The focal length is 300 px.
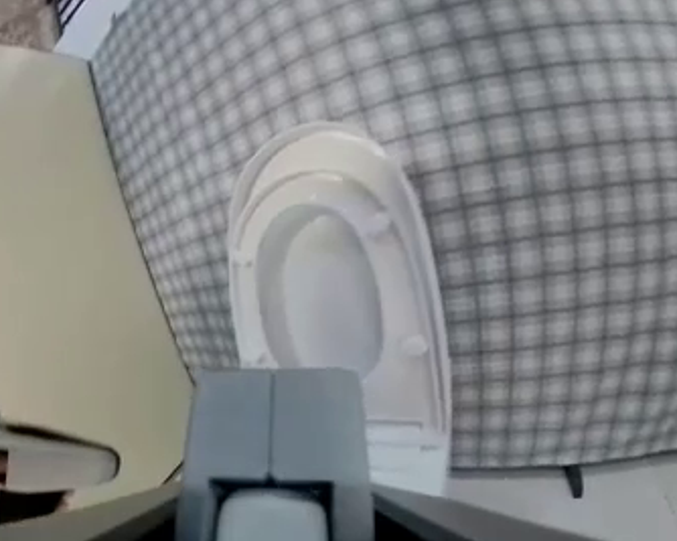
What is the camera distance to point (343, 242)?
54.2 cm

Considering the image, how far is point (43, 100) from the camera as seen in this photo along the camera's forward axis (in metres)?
0.764

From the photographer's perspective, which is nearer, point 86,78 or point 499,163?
point 499,163

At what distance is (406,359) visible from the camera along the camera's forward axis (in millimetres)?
465

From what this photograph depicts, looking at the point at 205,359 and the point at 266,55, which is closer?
the point at 266,55

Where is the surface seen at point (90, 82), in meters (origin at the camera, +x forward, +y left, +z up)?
(0.967, 0.973, 0.853)

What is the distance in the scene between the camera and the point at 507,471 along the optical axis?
779 mm

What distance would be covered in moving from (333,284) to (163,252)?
0.825 meters

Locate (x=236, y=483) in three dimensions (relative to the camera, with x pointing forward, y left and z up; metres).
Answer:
(0.060, 0.024, -0.051)

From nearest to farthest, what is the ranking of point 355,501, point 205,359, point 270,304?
point 355,501 < point 270,304 < point 205,359

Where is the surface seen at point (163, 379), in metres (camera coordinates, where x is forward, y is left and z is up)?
(1.064, 0.715, -0.435)

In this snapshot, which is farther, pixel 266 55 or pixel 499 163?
pixel 266 55

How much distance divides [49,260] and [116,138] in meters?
0.562

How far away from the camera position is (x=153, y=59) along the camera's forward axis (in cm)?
83.0

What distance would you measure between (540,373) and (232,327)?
35.70 inches

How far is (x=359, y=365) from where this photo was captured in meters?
0.547

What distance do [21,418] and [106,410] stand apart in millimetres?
302

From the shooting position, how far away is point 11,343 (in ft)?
1.849

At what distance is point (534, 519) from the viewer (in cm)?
59.8

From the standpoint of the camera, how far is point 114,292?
0.951m

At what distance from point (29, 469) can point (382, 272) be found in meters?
0.452

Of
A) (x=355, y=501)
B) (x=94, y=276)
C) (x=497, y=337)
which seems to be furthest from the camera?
(x=94, y=276)

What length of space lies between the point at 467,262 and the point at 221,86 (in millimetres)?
758
